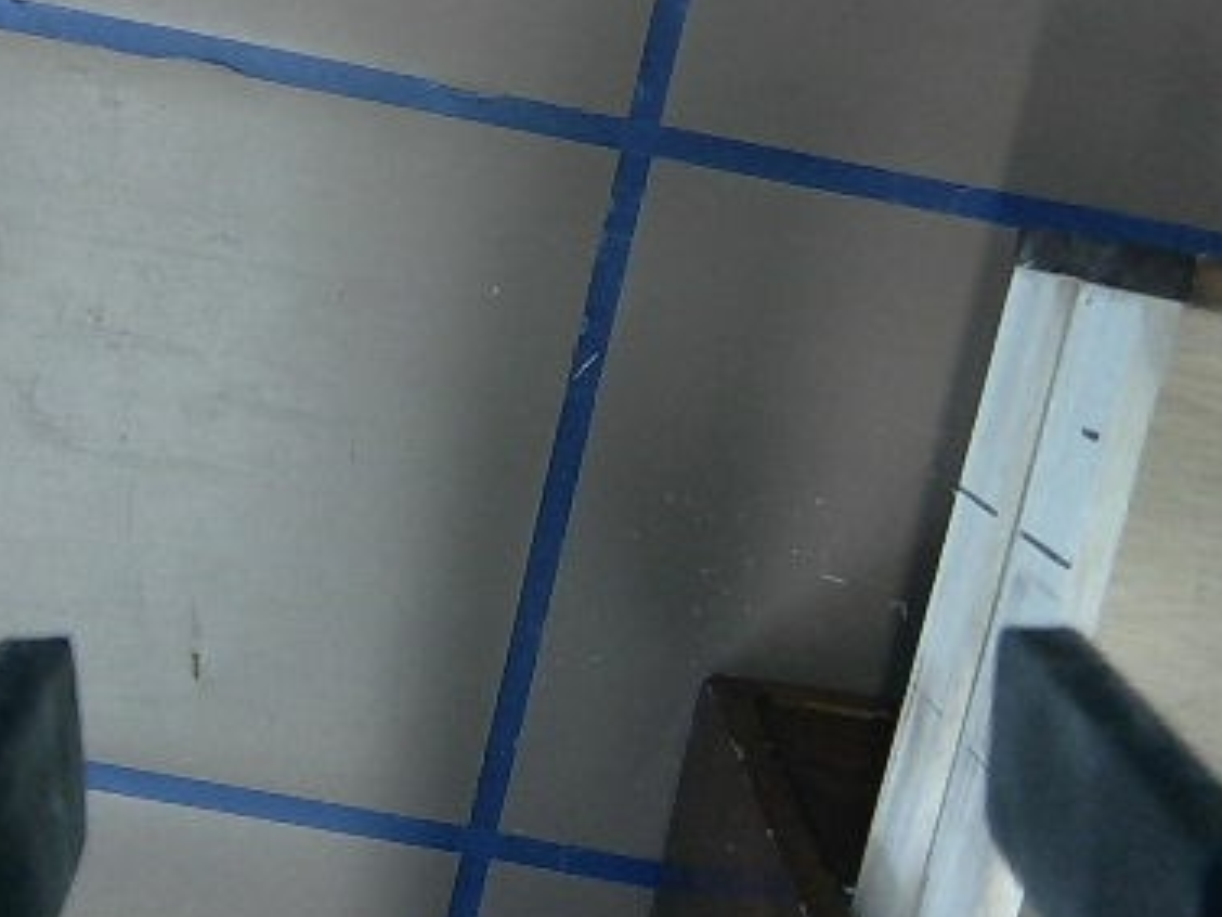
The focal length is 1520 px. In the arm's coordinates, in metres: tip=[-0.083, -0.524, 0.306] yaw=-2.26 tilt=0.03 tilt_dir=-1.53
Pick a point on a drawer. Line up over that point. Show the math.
Drawer: pixel (765, 886)
Going straight down, the gripper lands at: (462, 223)
Offset right in the picture ≈ 0.073 m
Offset up in the picture ≈ -0.161 m
Picture right, in the arm's axes = (cos(yaw), sin(yaw)) = (cos(-2.26), sin(-2.26)) = (-0.636, -0.772)
Picture up, in the arm's axes = (-sin(yaw), cos(yaw)) = (0.772, -0.636)
Move = offset right * picture right + offset up * picture up = 0.073 * (-0.636, -0.772) + (-0.161) * (0.772, -0.636) = (-0.171, 0.046) m
Target = tip + move = (-0.083, -0.524) + (-0.171, 0.046) = (-0.254, -0.478) m
Distance to move = sqrt((-0.171)^2 + 0.046^2) = 0.177 m
Lined up to begin with (within 0.02 m)? 0.177 >= 0.02, so no
